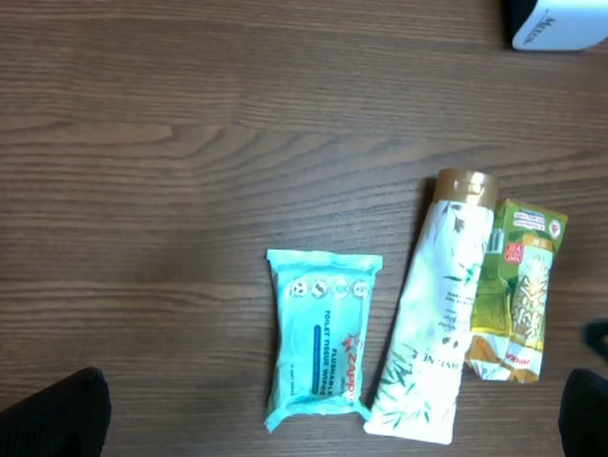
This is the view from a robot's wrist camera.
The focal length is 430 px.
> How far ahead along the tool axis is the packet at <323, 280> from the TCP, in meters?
0.203 m
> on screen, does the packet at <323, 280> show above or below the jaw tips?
Above
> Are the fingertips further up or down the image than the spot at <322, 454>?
Up
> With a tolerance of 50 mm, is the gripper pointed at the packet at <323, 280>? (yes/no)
No
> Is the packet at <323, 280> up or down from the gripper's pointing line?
Down
